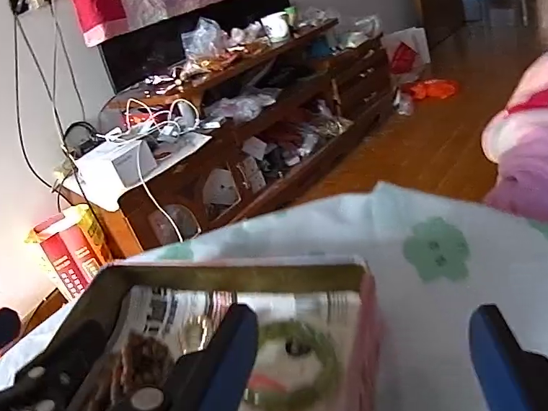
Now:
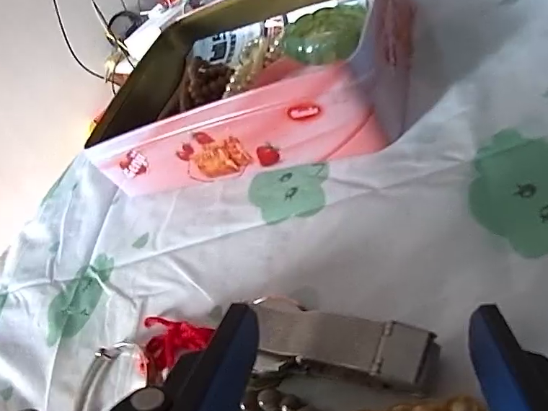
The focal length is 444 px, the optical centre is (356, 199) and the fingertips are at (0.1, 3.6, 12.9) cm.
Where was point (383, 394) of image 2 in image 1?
out of view
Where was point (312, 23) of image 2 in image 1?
[265, 334]
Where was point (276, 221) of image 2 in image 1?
out of view
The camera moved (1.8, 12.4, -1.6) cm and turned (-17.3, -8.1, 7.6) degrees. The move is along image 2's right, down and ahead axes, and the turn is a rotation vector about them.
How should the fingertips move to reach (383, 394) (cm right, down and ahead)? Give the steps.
Match in image 1: out of view, so can't triangulate
Depth ≈ 12.9 cm
Right of the camera ≈ 0.8 cm
Down from the camera ≈ 6.1 cm
Offset = (right, down, depth) - fingertips = (0.8, 6.1, 12.9) - (0.1, 3.6, 12.9) = (0.7, 2.5, 0.0) cm
If I closed now, would that point be between the fingertips? no
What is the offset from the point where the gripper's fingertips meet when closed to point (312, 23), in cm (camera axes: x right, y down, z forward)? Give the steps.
Match in image 1: (265, 334)
Lens distortion: too large to triangulate
Depth ≈ 26.5 cm
Right of the camera ≈ -2.8 cm
Down from the camera ≈ -11.2 cm
Offset = (right, down, depth) - fingertips = (-2.8, -11.2, 26.5) - (0.1, 3.6, 12.9) = (-2.9, -14.8, 13.6) cm
If I closed now, would that point be between the fingertips? no
